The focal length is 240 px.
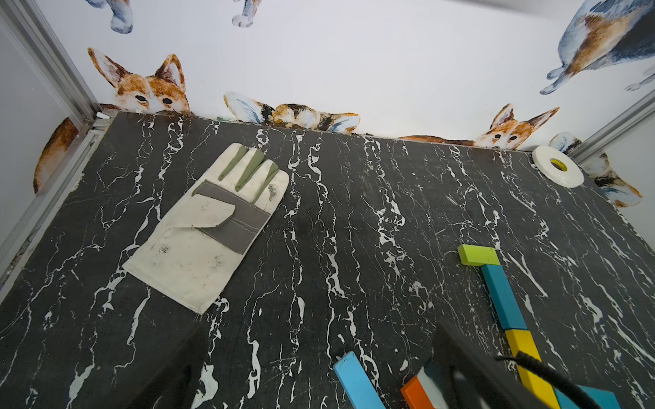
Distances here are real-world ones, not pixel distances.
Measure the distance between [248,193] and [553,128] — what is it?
0.749m

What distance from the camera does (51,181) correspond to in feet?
1.234

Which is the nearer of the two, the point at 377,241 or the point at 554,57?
the point at 377,241

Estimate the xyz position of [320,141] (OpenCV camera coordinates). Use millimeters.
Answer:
(-15, -124, 492)

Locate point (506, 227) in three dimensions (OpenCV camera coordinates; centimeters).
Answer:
(35.0, 4.1, 47.3)

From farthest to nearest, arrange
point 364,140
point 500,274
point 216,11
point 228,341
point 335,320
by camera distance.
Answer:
point 364,140, point 500,274, point 216,11, point 335,320, point 228,341

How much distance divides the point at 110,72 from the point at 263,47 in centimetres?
27.9

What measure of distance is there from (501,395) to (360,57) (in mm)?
473

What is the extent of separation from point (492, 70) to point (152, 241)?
65.9 cm

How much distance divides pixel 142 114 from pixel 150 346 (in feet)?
1.281

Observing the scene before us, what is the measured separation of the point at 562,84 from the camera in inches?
20.04

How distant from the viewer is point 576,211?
53.8 centimetres

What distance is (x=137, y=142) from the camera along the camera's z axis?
1.317 ft

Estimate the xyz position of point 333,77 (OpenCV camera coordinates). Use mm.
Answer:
(11, -232, 453)

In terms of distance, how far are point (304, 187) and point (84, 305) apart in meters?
0.320

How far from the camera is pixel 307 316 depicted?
1.028 ft

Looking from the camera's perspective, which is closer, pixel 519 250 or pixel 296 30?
pixel 296 30

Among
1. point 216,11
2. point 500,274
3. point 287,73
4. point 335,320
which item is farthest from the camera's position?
point 287,73

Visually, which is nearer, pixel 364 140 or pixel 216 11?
pixel 216 11

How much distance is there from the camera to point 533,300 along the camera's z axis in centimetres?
40.0

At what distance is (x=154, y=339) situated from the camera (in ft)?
0.873

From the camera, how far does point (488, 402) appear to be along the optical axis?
0.238 ft

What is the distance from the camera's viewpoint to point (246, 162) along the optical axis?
0.411 metres
